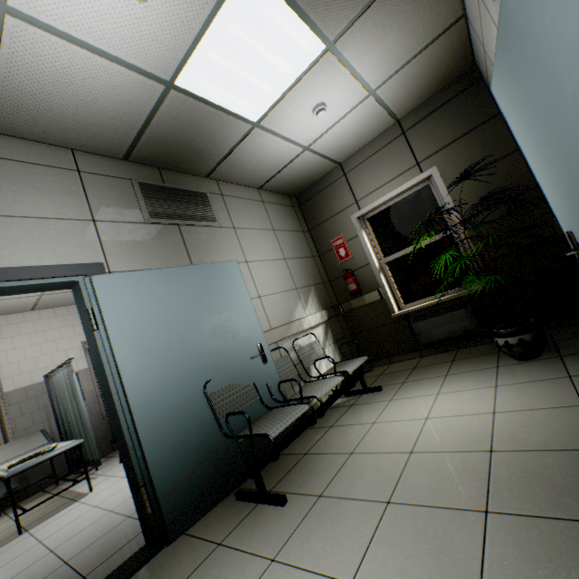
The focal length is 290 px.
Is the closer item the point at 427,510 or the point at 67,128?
the point at 427,510

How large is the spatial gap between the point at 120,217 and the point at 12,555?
11.6 feet

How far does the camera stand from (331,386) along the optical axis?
2842 mm

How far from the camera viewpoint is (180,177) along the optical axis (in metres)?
3.43

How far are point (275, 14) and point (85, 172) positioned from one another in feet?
6.70

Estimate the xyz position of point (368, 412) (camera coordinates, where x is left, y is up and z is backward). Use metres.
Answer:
(-0.84, -1.30, -3.06)

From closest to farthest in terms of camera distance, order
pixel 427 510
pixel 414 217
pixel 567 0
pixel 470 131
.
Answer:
1. pixel 567 0
2. pixel 427 510
3. pixel 470 131
4. pixel 414 217

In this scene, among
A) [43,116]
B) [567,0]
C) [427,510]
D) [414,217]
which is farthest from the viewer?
[414,217]

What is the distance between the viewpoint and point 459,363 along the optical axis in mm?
3479

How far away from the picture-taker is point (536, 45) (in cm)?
105

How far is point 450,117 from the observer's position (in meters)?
3.74

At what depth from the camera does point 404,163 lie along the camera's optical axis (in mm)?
4141

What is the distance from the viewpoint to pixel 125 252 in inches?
103

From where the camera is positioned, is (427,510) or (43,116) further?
(43,116)

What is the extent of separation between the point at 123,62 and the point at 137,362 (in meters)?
2.19

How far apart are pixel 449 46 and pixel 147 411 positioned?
14.9 ft

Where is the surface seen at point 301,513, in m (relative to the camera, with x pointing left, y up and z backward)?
(-0.08, -1.44, -1.86)

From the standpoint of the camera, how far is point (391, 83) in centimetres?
330

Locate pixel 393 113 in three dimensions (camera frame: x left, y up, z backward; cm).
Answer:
(-140, 238, -391)

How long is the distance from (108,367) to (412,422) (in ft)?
8.21

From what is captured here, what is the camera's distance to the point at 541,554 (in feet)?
3.61

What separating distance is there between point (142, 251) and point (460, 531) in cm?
299
